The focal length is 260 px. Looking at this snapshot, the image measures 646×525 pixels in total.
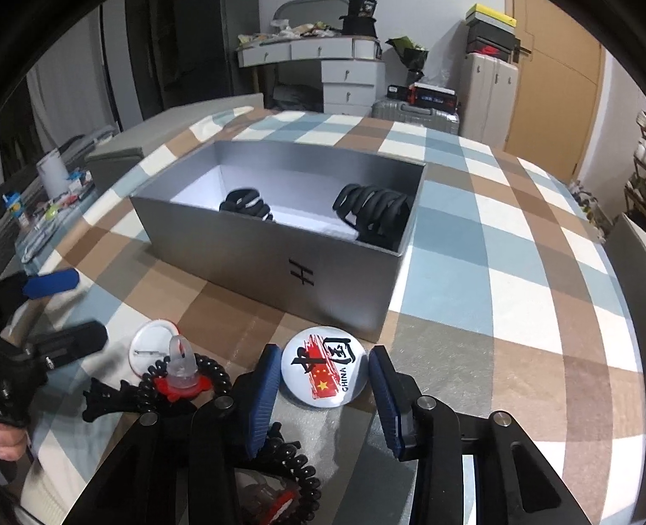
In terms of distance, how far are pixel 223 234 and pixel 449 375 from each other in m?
0.14

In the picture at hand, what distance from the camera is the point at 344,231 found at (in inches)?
7.85

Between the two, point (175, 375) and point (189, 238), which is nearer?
point (175, 375)

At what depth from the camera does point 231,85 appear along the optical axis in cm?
150.7

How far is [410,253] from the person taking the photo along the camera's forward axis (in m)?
0.18

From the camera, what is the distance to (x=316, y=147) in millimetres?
174

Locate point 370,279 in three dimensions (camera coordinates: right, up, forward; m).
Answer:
(0.019, -0.007, 0.102)

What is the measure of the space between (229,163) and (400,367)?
21.1 cm

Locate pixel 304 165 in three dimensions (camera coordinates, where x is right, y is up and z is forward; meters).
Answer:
(-0.014, 0.073, 0.188)

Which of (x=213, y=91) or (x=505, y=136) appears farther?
(x=213, y=91)

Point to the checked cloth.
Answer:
(510, 261)

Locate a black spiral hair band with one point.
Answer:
(219, 375)

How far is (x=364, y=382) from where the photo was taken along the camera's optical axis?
4.46 inches

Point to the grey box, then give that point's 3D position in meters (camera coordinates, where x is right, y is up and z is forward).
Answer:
[277, 261], at (-0.021, 0.001, 0.120)

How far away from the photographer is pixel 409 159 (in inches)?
12.29

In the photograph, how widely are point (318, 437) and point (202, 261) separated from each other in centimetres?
12.2

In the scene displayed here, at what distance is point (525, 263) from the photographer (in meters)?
0.17

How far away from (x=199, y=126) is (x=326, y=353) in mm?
487

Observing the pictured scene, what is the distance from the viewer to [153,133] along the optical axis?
0.39m

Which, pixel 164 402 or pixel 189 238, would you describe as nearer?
pixel 164 402
